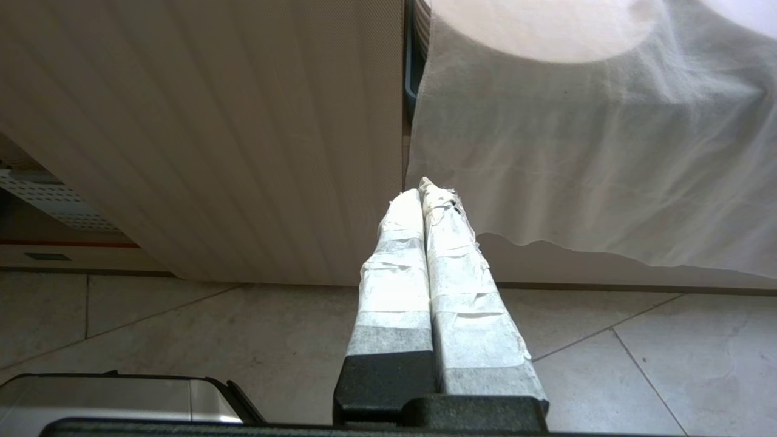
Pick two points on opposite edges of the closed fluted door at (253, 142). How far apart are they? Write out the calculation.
Real size ≈ 40.2 cm
Opposite edges: (16, 142), (401, 142)
Size in the image = 401 - 16 = 385 px
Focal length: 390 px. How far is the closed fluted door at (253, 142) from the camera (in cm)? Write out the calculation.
Depth = focal length * real size / size in the image = 390 * 40.2 / 385 = 40.7 cm
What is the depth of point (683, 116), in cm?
36.0
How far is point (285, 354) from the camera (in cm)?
68.2
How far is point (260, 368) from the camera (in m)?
0.671
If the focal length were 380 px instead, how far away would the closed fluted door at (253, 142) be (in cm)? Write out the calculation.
Depth = focal length * real size / size in the image = 380 * 40.2 / 385 = 39.7 cm
